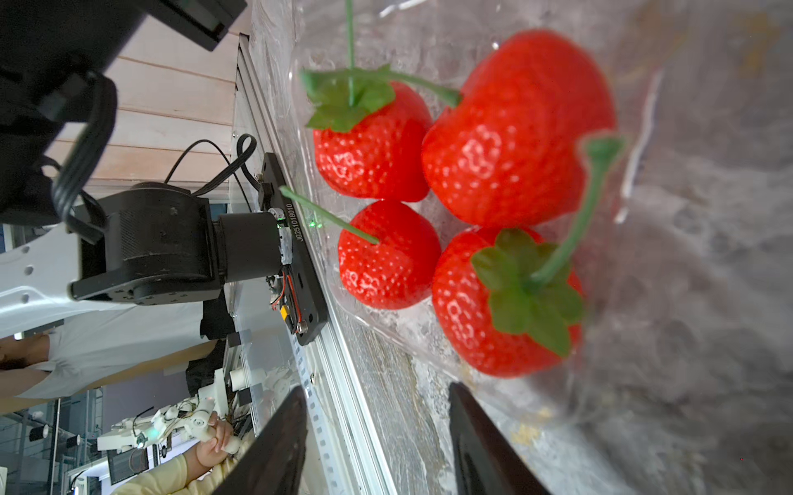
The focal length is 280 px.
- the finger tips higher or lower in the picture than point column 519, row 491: higher
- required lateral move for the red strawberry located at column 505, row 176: right
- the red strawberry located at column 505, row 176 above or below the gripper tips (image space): above
